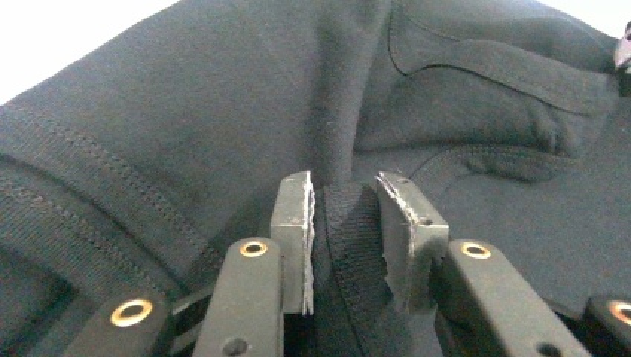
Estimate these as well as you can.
Where in the image can you see a dark cloth?
Answer:
(185, 112)
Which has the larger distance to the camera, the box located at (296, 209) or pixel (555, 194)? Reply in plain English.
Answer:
I'd need a view that shows the box, and this one doesn't.
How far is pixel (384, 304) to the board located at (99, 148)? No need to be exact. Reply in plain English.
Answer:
The camera can't see the board from here.
Depth estimate for pixel (57, 61), please. No need to be exact. Reply in plain English.
Answer:
That's 16 centimetres.
